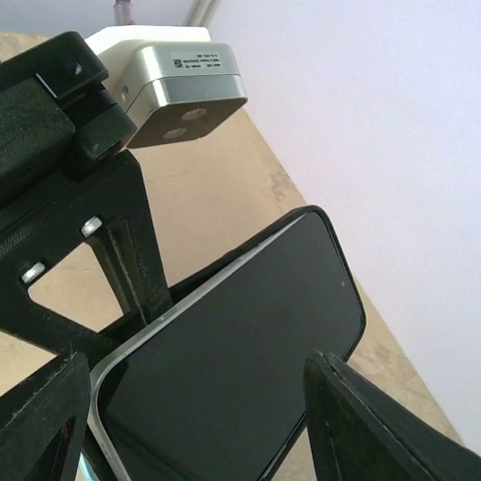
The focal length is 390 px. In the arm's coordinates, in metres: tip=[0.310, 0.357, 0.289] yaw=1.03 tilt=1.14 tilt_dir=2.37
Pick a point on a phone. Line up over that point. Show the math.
Phone: at (198, 398)
Going straight down, the gripper lands at: (156, 398)
Offset right in the image ≈ 0.015 m
Offset up in the image ≈ 0.003 m
Image right, in the arm's axes = (cos(yaw), sin(yaw)) = (cos(1.03), sin(1.03)) = (0.515, 0.857)
Image up, in the arm's axes = (-sin(yaw), cos(yaw)) = (-0.857, 0.515)
Move = offset right * image right + offset up * image up = 0.015 * (0.515, 0.857) + 0.003 * (-0.857, 0.515) = (0.005, 0.014) m
Goal = tip + move = (0.310, 0.357) + (0.005, 0.014) = (0.315, 0.371) m
Length of the move = sqrt(0.005^2 + 0.014^2) = 0.015 m
Lined up already (within 0.02 m)? 0.015 < 0.02, so yes
